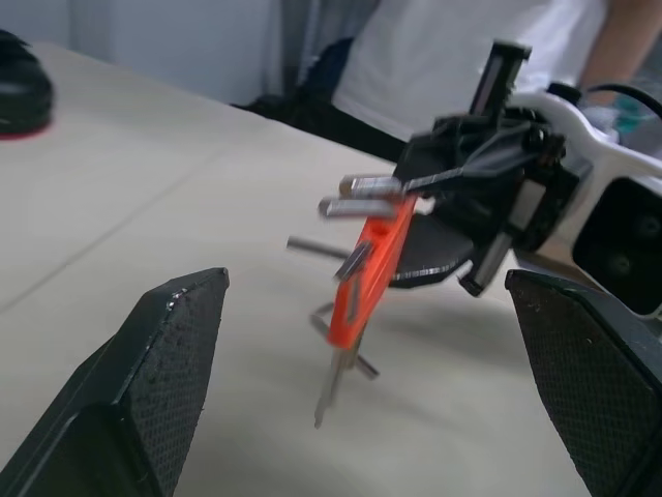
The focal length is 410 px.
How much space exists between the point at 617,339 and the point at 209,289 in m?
0.08

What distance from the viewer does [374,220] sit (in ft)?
0.36

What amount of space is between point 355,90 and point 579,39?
0.41m

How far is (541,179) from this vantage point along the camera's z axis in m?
0.15

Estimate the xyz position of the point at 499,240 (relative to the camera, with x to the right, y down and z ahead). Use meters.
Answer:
(0.069, -0.004, 0.167)

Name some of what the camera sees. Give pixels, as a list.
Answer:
- counter (125, 176)

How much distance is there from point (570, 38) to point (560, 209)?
73.7cm

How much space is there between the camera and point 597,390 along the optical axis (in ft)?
0.23

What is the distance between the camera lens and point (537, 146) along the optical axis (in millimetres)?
145

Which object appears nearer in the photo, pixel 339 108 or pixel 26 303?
pixel 26 303

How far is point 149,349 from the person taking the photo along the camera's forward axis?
0.206 ft

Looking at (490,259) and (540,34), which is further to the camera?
(540,34)

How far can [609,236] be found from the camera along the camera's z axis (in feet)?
0.50

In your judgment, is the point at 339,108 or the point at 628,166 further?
the point at 339,108

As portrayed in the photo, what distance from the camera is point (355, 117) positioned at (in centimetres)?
83.3

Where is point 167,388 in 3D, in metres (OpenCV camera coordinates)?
(-0.027, 0.023, 0.068)

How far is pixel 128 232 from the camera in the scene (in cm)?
34.5

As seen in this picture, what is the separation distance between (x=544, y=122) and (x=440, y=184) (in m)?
0.07
